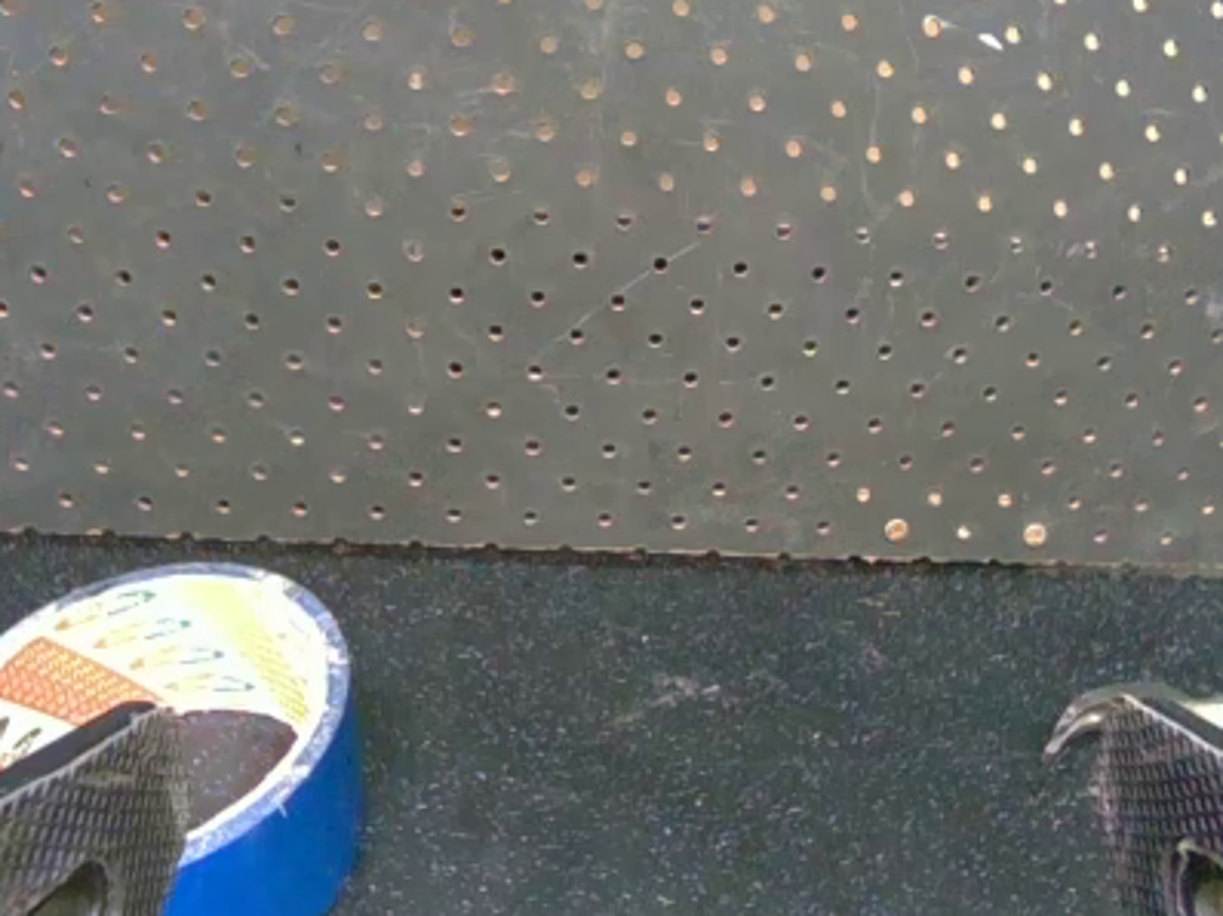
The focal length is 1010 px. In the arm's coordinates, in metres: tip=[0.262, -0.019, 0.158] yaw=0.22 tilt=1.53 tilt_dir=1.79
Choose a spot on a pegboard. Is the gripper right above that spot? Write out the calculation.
Pegboard: at (775, 198)
Where the gripper would land: below the picture
Error right in the picture ≈ 0.038 m
Error up in the picture ≈ 0.233 m
Picture right, in the arm's axes = (cos(yaw), sin(yaw)) = (cos(0.22), sin(0.22)) = (0.976, 0.218)
Picture up, in the arm's axes = (-sin(yaw), cos(yaw)) = (-0.218, 0.976)
Move = error right × picture right + error up × picture up = 0.038 × (0.976, 0.218) + 0.233 × (-0.218, 0.976) = (-0.014, 0.236) m
New position = tip + move = (0.262, -0.019) + (-0.014, 0.236) = (0.248, 0.217) m
Length of the move = √((-0.014)² + 0.236²) = 0.236 m
Lined up (within 0.02 m)? 0.236 ≥ 0.02, so no
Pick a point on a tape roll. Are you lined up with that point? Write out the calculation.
Tape roll: at (207, 640)
Where the gripper would land: below the picture
Error right in the picture ≈ -0.110 m
Error up in the picture ≈ 0.127 m
Picture right, in the arm's axes = (cos(yaw), sin(yaw)) = (cos(0.22), sin(0.22)) = (0.976, 0.218)
Picture up, in the arm's axes = (-sin(yaw), cos(yaw)) = (-0.218, 0.976)
Move = error right × picture right + error up × picture up = -0.110 × (0.976, 0.218) + 0.127 × (-0.218, 0.976) = (-0.135, 0.100) m
New position = tip + move = (0.262, -0.019) + (-0.135, 0.100) = (0.127, 0.081) m
Length of the move = √((-0.135)² + 0.100²) = 0.168 m
Lined up (within 0.02 m)? 0.168 ≥ 0.02, so no
